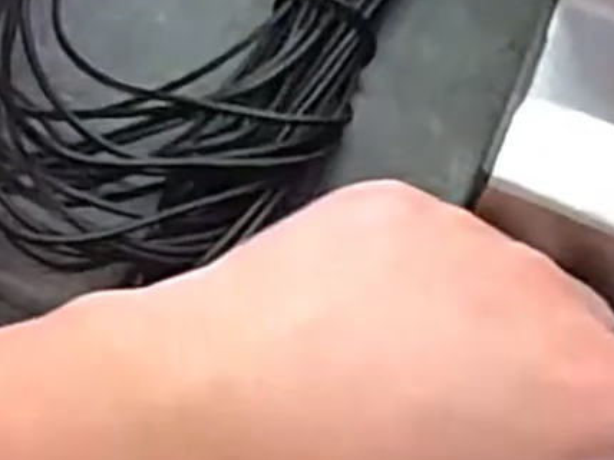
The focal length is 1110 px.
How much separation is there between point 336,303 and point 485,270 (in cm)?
3.5

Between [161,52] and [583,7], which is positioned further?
[161,52]

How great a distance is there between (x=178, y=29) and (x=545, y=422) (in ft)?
0.613

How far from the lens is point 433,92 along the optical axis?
357mm

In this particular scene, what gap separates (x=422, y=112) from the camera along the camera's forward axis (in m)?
0.355

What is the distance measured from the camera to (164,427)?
0.202 metres

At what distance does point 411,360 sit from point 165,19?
17.9cm

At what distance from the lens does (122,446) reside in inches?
7.86

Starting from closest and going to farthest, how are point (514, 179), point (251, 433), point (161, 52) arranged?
point (251, 433) → point (514, 179) → point (161, 52)

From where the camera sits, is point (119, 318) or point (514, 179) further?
point (514, 179)

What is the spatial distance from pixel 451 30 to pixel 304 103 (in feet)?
0.220

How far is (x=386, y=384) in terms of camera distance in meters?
0.214

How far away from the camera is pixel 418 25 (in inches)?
14.36

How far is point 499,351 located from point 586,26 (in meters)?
0.092

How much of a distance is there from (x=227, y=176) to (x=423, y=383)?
0.120m

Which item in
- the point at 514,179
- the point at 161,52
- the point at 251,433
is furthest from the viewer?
the point at 161,52

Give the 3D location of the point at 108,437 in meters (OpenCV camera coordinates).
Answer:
(-0.036, 0.037, 0.199)

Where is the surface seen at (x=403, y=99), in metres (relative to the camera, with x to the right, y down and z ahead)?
(0.031, -0.042, 0.357)

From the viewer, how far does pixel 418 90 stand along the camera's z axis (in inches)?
14.10

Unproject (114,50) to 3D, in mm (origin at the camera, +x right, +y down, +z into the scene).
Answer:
(-61, -57, 344)

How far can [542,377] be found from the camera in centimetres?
22.4

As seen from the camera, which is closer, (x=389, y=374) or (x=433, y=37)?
(x=389, y=374)

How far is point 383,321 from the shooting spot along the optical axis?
22.0 centimetres
